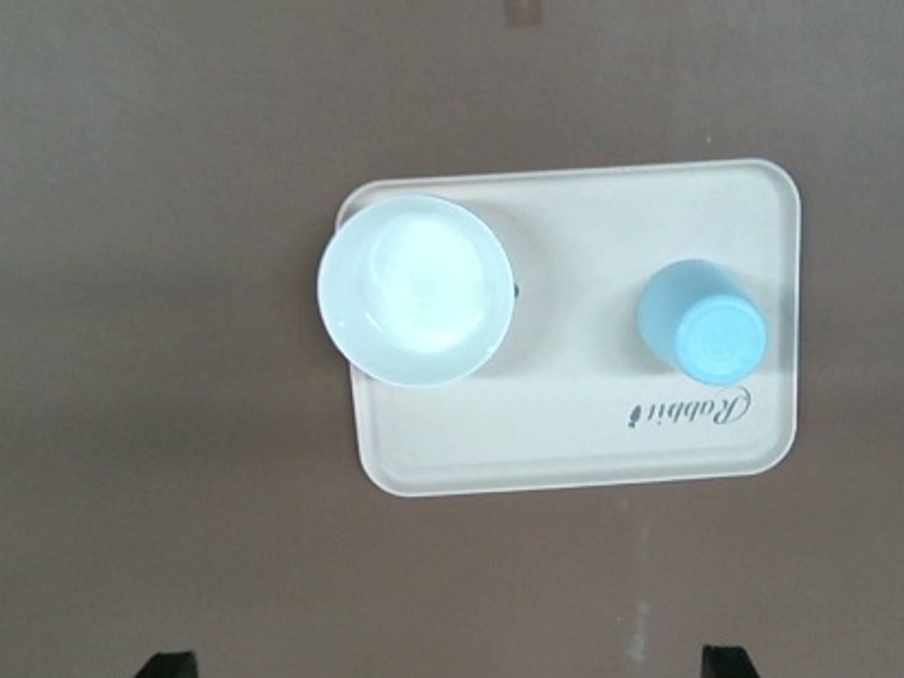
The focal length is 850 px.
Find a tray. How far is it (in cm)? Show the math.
Location: (572, 405)
Edges: (566, 172), (585, 484)
Apparent size = sqrt((585 - 566)^2 + (484 - 172)^2) = 313 px
Actual size: about 21.8 cm
Distance from the camera = focal length * actual size / apparent size = 850 * 21.8 / 313 = 59.2 cm
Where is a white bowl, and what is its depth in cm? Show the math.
Location: (416, 291)
Edges: (318, 290), (513, 290)
Apparent size = 513 - 318 = 195 px
Actual size: about 12.0 cm
Distance from the camera = focal length * actual size / apparent size = 850 * 12.0 / 195 = 52.3 cm
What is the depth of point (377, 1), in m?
0.528
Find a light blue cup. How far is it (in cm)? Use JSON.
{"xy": [699, 322], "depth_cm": 49.5}
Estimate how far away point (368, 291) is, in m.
0.549
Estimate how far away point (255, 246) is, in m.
0.561
